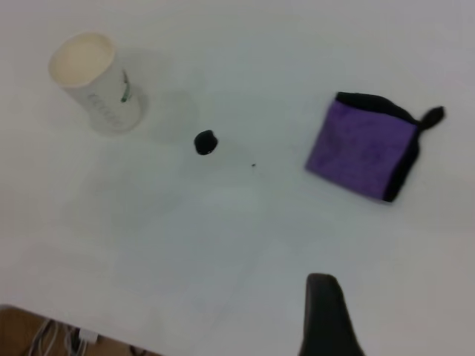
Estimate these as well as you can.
Of the two objects, the stain and the rag, the one with the shorter real length is the stain.
direction to move the rag to reach the stain, left or right: left
